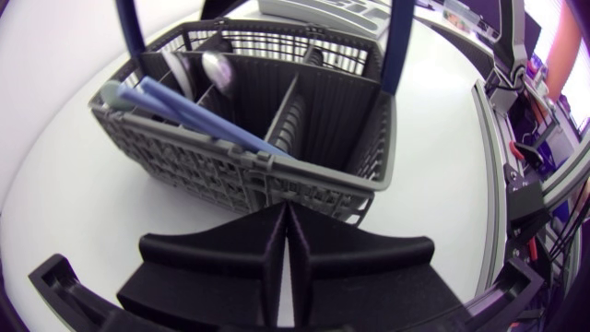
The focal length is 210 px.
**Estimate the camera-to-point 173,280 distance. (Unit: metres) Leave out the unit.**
0.034

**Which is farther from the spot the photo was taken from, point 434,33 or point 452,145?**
point 434,33

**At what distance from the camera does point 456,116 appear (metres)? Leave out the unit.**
0.284

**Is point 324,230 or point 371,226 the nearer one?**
point 324,230

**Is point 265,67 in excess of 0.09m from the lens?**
yes

